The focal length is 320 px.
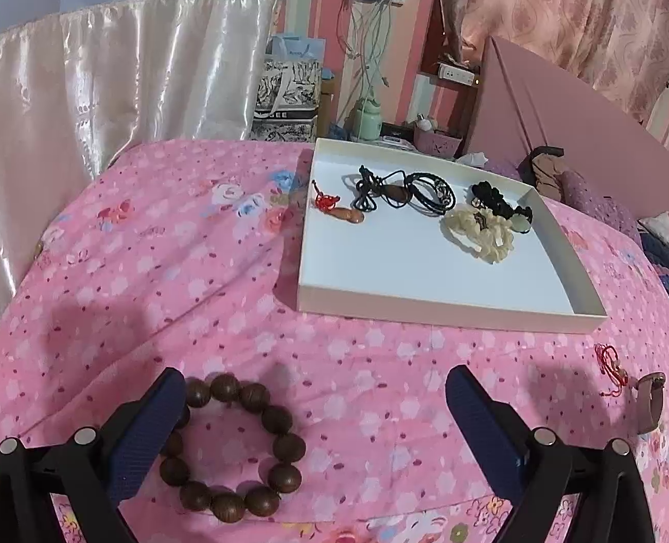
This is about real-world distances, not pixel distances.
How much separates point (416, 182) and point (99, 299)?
384 mm

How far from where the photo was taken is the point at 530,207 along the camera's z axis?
14.99 inches

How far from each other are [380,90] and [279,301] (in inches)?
46.75

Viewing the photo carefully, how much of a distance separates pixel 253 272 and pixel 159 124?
433 mm

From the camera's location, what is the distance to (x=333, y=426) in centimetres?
19.0

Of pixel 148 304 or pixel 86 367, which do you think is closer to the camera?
pixel 86 367

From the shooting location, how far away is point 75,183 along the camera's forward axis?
11.58 inches

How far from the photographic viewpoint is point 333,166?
15.59 inches

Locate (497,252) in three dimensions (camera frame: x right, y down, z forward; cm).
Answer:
(17.8, -2.2, 31.5)

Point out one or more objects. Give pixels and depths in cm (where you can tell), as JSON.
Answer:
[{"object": "white tray", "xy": [437, 309], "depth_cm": 23.6}, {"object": "black scrunchie", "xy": [501, 203], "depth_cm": 40.0}, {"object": "shiny cream curtain", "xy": [31, 149]}, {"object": "cream scrunchie", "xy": [480, 237], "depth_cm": 32.3}, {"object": "brown wooden bead bracelet", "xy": [231, 448]}, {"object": "red charm", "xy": [334, 209], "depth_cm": 32.6}]

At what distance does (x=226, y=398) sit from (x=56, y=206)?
0.314 m

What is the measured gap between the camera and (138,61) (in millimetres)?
293

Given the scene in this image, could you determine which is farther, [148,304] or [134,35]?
[134,35]

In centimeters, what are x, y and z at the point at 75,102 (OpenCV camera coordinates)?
(-31.0, -21.3, 25.0)

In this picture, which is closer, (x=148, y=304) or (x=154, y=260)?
(x=148, y=304)

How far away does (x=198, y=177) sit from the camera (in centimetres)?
34.1

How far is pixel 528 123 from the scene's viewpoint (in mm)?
1048

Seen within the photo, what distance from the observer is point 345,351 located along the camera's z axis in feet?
0.748
